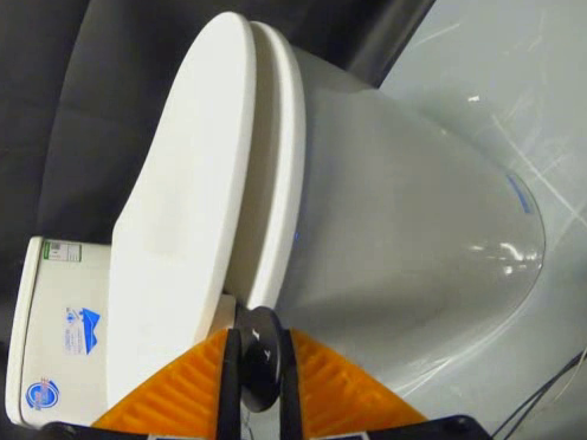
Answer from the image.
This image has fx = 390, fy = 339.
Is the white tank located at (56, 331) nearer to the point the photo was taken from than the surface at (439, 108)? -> yes
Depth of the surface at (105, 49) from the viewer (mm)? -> Somewhere near 554 mm.
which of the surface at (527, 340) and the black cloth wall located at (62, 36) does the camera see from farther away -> I'd go with the black cloth wall located at (62, 36).
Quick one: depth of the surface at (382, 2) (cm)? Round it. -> Around 63 cm.
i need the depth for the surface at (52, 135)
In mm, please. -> I'd estimate 639 mm.
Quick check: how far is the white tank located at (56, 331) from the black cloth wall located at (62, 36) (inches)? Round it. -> About 22 in apart.
